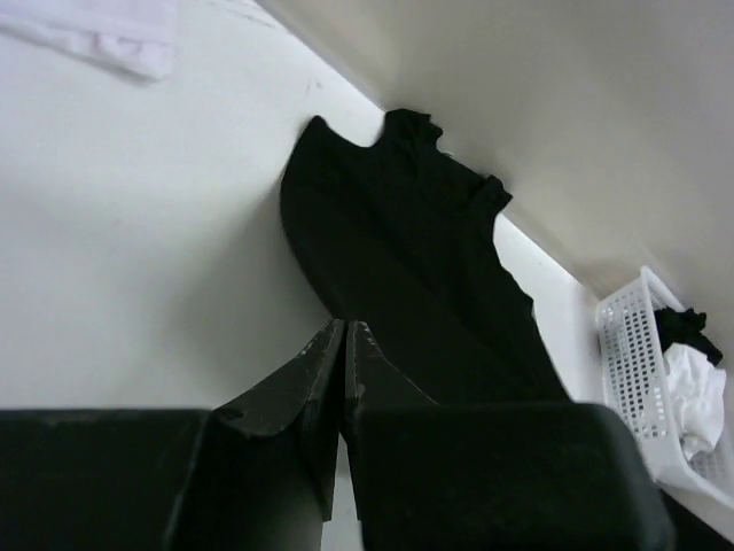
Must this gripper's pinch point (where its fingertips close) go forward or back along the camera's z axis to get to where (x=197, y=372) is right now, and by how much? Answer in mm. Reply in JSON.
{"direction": "forward", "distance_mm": 182}

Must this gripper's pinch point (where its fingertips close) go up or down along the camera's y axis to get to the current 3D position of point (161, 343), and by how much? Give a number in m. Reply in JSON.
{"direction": "down", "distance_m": 0.028}

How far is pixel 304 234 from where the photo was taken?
1.429ft

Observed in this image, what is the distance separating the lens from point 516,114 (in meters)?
0.593

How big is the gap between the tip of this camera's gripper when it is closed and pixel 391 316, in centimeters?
32.2

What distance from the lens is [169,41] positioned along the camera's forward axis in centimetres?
39.7

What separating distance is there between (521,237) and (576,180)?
12.0 centimetres

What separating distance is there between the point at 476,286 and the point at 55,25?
1.614 ft

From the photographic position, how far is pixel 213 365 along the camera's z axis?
0.341 m

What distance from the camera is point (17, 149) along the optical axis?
0.304m

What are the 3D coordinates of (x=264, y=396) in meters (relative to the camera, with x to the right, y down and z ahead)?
(-0.018, 0.022, 0.084)

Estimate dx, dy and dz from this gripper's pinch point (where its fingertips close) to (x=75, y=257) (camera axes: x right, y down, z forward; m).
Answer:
(-0.190, -0.033, 0.155)

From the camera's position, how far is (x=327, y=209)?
470mm

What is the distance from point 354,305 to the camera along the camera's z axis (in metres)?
0.439

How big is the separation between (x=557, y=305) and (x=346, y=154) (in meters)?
0.450

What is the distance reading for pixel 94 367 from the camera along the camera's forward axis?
29.0 cm

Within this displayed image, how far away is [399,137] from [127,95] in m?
0.335

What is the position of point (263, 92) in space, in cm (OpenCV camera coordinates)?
(-10.1, -20.1, 47.2)

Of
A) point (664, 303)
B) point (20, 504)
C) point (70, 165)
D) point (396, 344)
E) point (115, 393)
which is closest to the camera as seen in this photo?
point (20, 504)

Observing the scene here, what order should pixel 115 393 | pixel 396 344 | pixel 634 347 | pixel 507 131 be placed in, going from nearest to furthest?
pixel 115 393
pixel 396 344
pixel 507 131
pixel 634 347

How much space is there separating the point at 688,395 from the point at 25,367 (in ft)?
3.029

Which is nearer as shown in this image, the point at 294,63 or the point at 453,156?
the point at 294,63

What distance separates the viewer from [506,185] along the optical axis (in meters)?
0.700

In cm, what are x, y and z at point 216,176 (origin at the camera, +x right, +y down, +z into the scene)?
(-12.8, -9.5, 40.0)

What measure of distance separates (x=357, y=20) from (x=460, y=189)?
260 mm

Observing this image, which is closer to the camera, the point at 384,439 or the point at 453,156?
the point at 384,439
